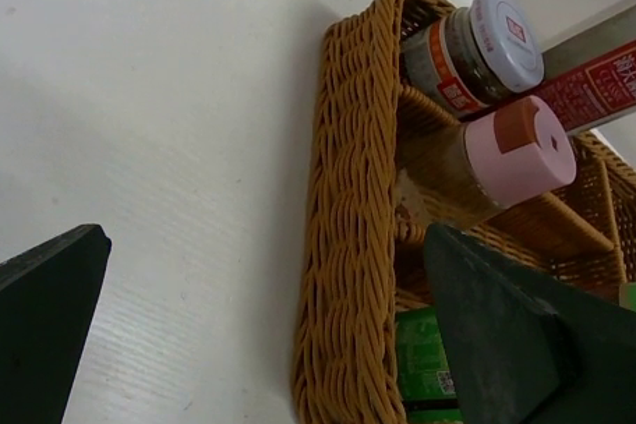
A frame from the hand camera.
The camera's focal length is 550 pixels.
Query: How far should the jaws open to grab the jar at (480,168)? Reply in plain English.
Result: 1.8 inches or so.
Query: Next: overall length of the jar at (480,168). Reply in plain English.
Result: My estimate is 3.3 inches.
